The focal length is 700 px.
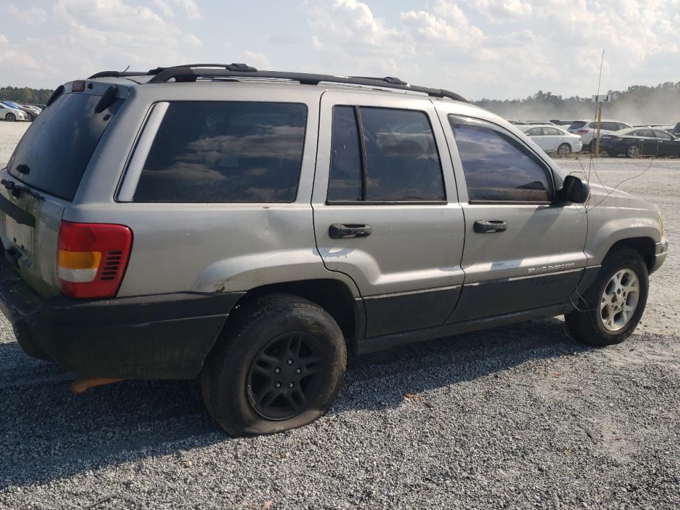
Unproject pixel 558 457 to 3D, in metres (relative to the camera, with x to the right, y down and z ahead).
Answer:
(1.17, 1.09, 3.72)

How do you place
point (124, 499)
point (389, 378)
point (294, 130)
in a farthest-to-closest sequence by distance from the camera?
point (389, 378)
point (294, 130)
point (124, 499)

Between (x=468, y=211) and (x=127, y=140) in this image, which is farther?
(x=468, y=211)

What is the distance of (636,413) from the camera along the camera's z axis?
4322 mm

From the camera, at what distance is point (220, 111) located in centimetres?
359

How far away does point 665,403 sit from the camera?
4.47 meters

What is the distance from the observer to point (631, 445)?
3890 mm

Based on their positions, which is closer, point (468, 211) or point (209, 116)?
point (209, 116)

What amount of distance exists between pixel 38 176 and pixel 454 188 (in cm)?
242

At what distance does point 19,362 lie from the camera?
4.66 meters

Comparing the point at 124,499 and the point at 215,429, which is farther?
the point at 215,429

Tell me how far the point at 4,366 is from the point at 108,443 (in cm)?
137

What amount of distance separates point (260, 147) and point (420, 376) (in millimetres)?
2024

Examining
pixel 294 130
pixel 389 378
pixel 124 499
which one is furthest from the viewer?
pixel 389 378

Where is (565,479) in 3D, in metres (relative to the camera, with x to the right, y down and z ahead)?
(1.14, 1.13, 3.50)

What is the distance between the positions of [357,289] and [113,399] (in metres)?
1.64

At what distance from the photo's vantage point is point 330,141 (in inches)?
153

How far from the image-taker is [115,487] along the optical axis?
10.7ft

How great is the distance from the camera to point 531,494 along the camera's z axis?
11.0ft

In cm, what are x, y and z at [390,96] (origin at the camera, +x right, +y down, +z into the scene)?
(31, -96, 425)

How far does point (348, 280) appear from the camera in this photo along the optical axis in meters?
3.90

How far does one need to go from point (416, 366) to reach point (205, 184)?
223 cm

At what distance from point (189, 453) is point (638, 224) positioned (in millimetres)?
3809
